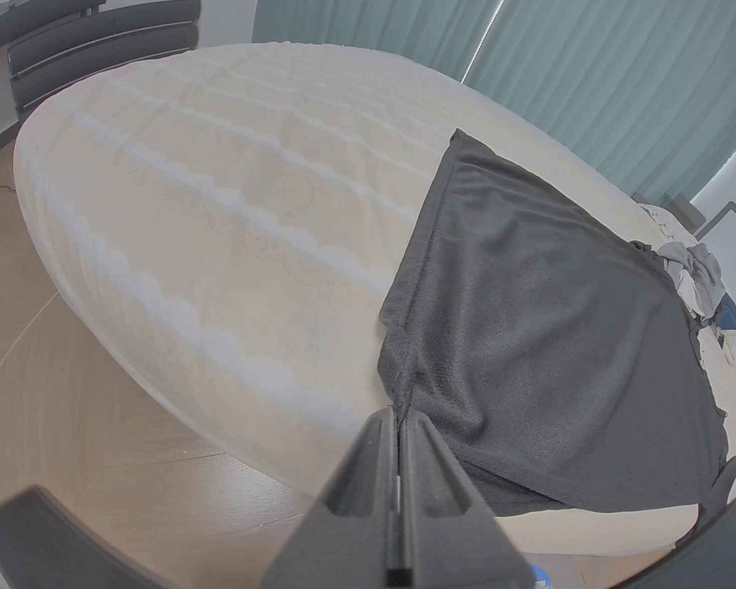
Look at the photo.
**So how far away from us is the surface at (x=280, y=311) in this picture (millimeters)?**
Depth: 128 millimeters.

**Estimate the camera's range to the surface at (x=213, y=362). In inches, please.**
The depth is 4.5 inches.

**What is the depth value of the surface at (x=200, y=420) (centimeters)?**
The camera is 12.9 centimeters from the surface at (x=200, y=420).

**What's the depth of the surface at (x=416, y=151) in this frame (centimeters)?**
Estimated at 27.2 centimeters.

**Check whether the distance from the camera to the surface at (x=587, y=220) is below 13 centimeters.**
no

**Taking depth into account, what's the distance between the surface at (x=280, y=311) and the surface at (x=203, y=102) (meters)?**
Close to 0.271 meters.

